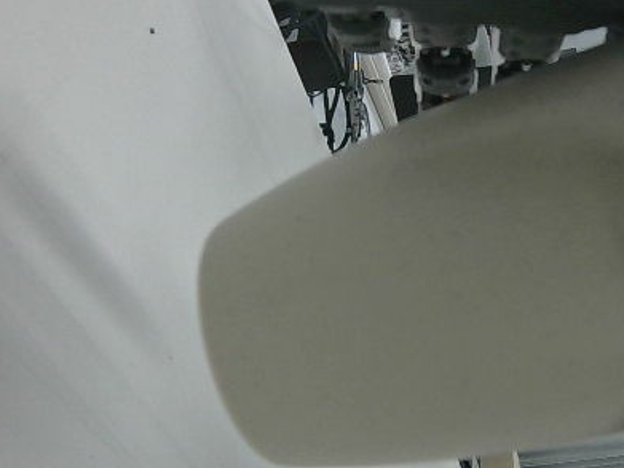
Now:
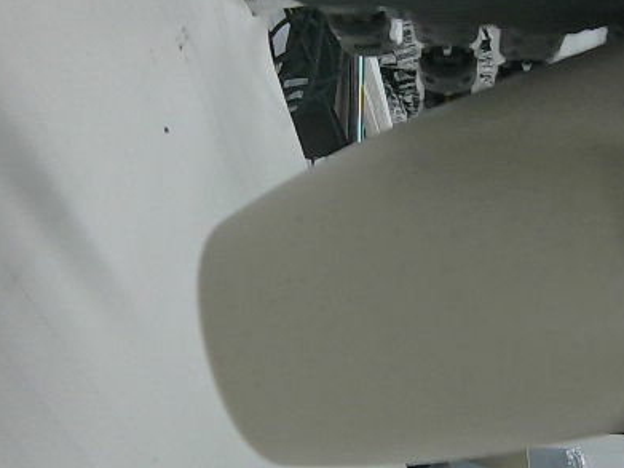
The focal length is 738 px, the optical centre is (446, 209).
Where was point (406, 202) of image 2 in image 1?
moved
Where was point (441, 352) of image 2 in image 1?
moved
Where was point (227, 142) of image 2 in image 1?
[219, 53]
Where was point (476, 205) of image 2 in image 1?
moved
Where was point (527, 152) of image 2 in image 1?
moved
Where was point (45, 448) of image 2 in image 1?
[59, 336]
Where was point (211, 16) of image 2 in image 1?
out of view
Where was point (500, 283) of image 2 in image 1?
moved
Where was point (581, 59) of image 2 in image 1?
on the gripper
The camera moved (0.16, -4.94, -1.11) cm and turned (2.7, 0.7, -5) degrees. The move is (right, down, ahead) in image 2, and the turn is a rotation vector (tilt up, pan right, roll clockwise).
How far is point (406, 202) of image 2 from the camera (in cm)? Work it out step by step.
In image 1: it moved, so can't triangulate
Estimated depth ≈ 11.7 cm
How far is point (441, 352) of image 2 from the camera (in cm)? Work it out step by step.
In image 1: it moved, so can't triangulate
Estimated depth ≈ 11.4 cm
